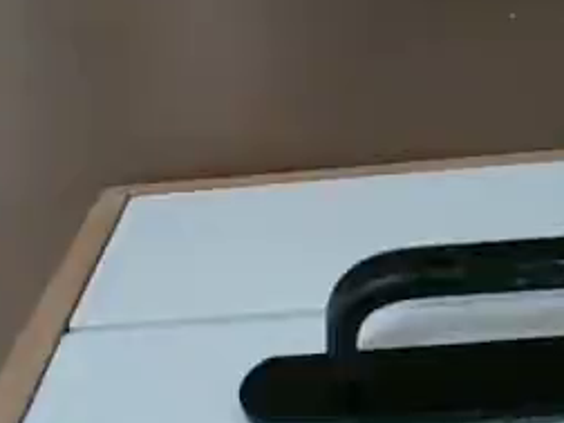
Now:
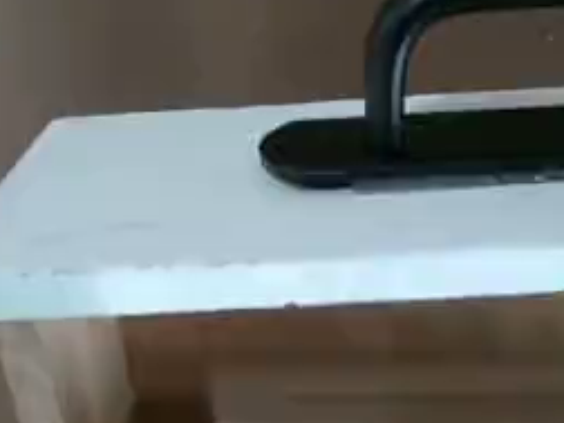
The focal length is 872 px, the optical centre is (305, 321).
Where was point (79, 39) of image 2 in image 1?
[49, 32]
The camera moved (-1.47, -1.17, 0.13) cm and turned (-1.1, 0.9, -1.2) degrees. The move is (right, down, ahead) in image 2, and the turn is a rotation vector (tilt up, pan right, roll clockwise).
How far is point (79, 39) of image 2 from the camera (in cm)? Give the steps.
Match in image 1: (49, 32)
Lens distortion: small
Corrected for the turn = (49, 32) rotated by (1.1, -0.9, 1.2) degrees = (39, 6)
Parallax in x = 39 − 79 = -40 px
Pixels from centre = 39 − 305 = -266 px
Depth = (focal length × move right − pixels from centre × move ahead) ÷ parallax = (872 × (-1.47) − (-266) × 0.13) ÷ (-40) = (-1281.84 − (-34.58)) ÷ (-40) = -1247.26 ÷ (-40) = 31.2 cm
